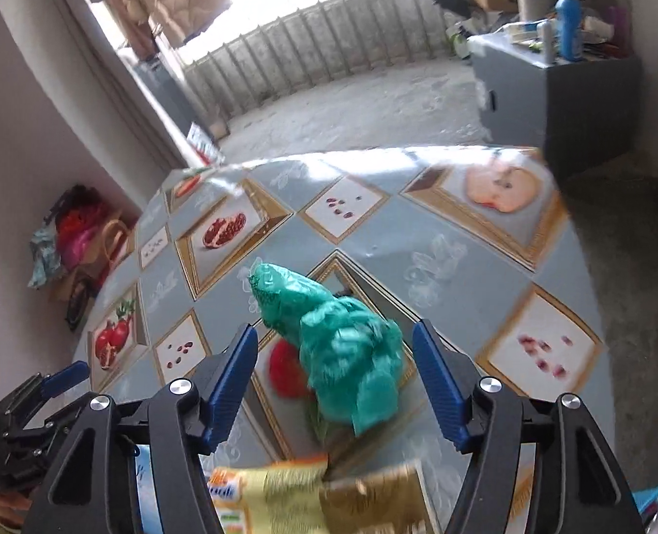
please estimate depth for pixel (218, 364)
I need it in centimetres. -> about 9.0 centimetres
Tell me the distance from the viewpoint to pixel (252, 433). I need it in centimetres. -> about 17.9 centimetres
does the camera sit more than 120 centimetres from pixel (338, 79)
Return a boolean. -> true
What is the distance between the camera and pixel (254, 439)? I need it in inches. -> about 6.9 inches
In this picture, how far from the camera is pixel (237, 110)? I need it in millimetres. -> about 2087 millimetres
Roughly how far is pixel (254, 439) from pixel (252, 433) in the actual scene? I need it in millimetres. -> about 5 millimetres
